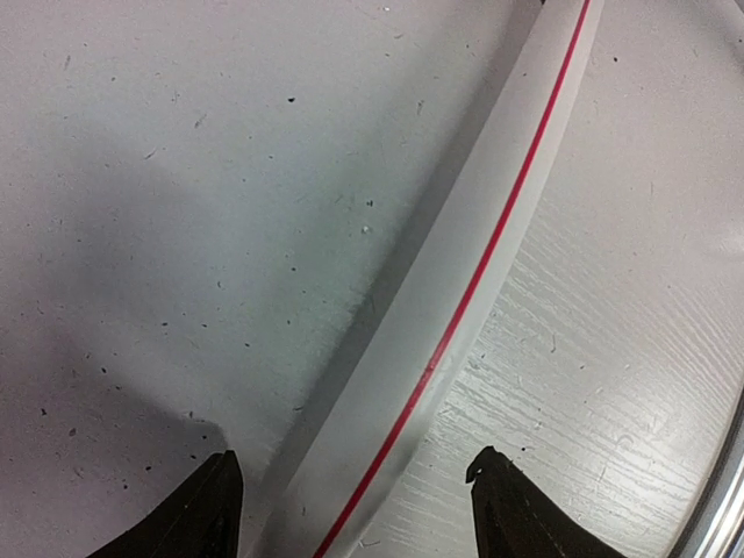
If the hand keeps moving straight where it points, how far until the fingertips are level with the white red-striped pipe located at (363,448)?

0.017 metres

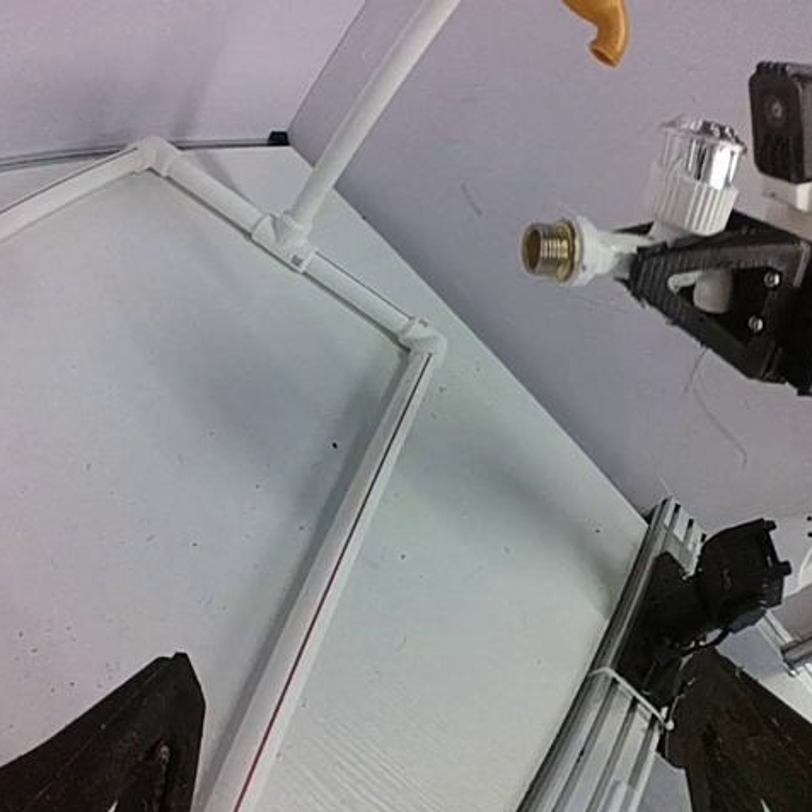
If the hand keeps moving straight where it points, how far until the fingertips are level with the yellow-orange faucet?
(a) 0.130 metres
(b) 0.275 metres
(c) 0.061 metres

b

